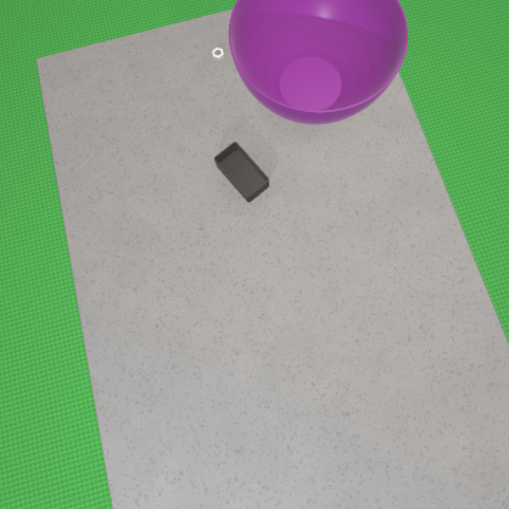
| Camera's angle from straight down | 9° |
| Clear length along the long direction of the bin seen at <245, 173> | 8.6 centimeters |
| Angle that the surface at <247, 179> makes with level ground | 0° |
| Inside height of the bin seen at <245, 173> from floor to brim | 2.9 centimeters |
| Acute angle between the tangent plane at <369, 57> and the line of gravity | 35° |
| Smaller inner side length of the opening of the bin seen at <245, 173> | 4.5 centimeters |
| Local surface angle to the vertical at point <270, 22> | 30° |
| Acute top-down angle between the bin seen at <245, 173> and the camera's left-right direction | 50° |
